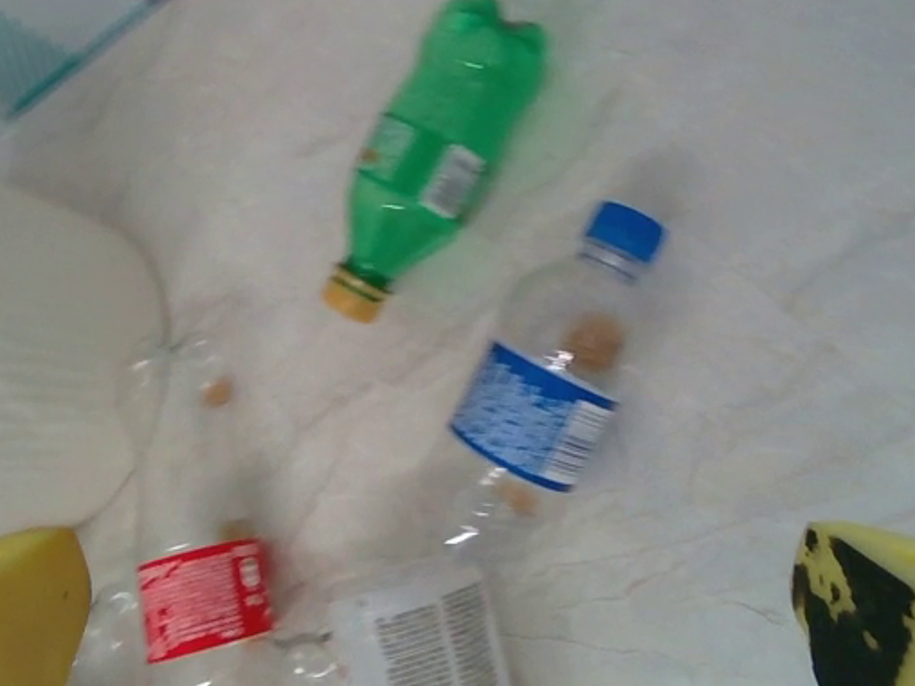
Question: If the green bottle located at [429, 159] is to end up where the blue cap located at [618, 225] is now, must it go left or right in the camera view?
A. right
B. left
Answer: A.

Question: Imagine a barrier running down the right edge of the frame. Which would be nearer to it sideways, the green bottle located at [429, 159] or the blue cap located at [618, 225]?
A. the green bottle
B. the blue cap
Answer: B.

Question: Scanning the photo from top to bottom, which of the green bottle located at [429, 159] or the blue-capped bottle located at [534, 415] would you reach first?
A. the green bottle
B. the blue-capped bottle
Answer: A.

